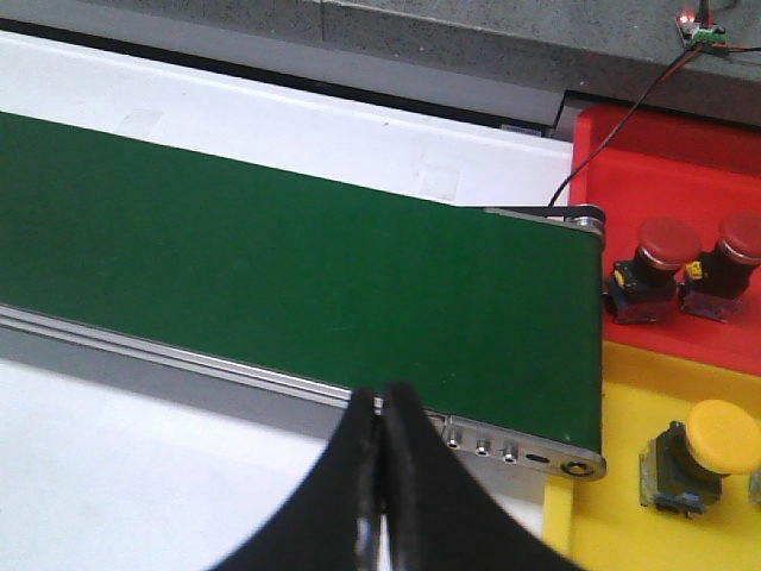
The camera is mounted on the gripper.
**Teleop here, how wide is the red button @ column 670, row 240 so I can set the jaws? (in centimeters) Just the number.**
3.5

